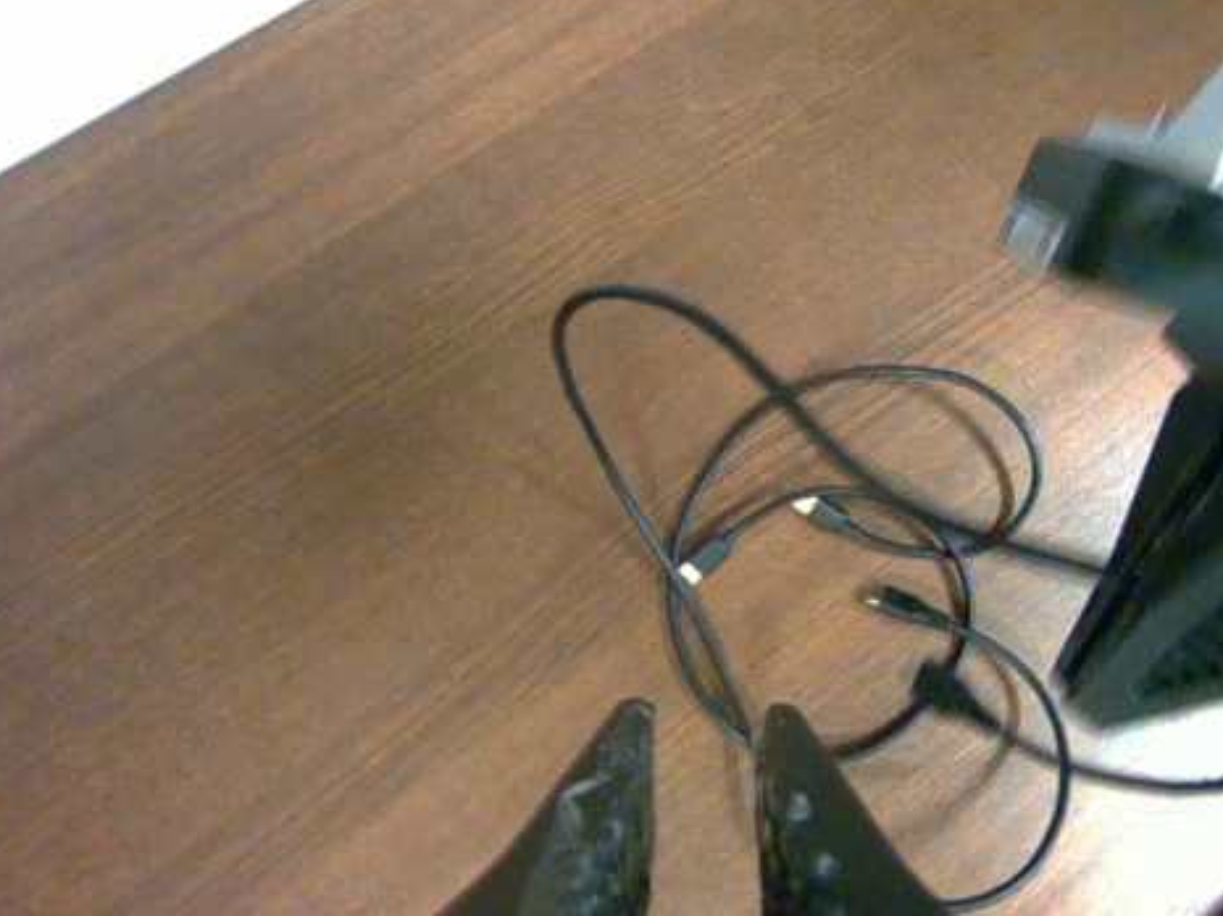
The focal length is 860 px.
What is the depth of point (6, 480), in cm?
45.5
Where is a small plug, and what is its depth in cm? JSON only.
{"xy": [942, 690], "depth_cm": 46.0}
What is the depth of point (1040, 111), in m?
0.538
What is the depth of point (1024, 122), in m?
0.536
